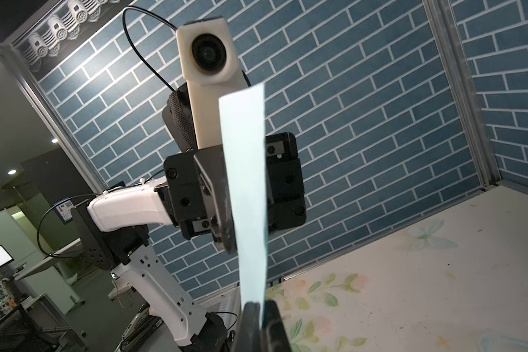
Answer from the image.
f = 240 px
Prompt: What planar move lines the claw up with the strip at column 244, row 176, no forward motion?
Response: Translate 0.4 centimeters to the left and 5.2 centimeters up.

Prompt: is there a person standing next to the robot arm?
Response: no, nobody's visible.

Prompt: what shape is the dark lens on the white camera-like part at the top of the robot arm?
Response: it's round.

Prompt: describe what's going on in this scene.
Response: a white and black robot arm stands in front of a blue brick-patterned backdrop, facing the camera. a thin, pale blue piece is held upright in the foreground, over a light surface printed with flowers and leaves. part of a room with ceiling lights shows on the left.

